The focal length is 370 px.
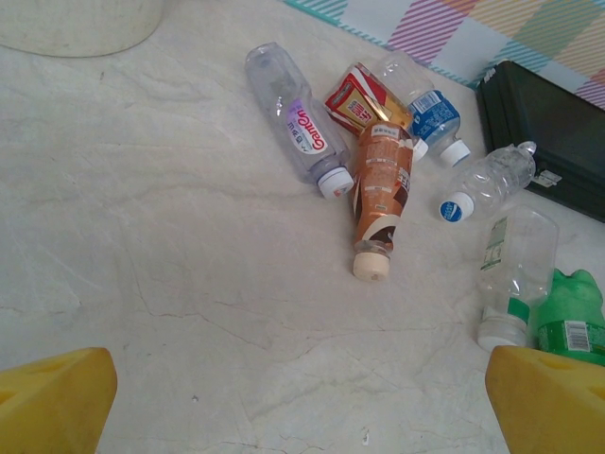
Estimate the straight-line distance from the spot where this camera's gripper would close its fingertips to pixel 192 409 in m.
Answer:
0.199

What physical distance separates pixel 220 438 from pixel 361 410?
4.49 inches

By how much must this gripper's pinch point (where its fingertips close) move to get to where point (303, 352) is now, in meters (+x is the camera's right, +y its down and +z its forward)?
(0.005, 0.066, 0.211)

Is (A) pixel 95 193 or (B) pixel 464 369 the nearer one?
(A) pixel 95 193

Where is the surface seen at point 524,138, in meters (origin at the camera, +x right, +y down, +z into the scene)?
(0.298, -0.118, 0.483)

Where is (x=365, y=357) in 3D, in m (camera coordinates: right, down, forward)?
(0.059, 0.112, 0.321)

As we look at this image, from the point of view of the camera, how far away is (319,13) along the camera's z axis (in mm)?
581

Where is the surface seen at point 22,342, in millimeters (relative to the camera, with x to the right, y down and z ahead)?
(-177, 74, 237)

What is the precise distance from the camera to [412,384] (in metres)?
0.326

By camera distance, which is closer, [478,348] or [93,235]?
[93,235]

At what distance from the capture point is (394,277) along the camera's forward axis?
1.227 ft

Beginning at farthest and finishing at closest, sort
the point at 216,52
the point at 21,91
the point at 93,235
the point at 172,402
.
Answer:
the point at 216,52, the point at 21,91, the point at 93,235, the point at 172,402

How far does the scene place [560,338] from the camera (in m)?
0.363

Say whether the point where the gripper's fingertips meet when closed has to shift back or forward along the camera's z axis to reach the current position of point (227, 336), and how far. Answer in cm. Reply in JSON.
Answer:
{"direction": "forward", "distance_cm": 19.4}

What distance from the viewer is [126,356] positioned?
10.05 inches

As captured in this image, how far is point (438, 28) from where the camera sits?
1.919 ft

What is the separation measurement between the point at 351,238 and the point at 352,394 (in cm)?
14.6

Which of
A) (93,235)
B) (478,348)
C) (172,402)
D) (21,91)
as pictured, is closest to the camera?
(172,402)

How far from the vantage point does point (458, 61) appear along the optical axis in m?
0.627

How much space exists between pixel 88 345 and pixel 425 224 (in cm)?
35.1

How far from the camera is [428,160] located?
0.486 m

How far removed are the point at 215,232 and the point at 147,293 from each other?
7.6 cm

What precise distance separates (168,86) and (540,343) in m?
0.471

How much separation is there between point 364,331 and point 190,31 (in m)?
0.388

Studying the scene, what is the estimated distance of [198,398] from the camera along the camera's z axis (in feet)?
0.851

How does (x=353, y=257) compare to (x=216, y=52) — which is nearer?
(x=353, y=257)

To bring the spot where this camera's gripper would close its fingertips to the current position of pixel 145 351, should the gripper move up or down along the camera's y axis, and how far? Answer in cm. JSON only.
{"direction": "down", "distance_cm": 5.2}
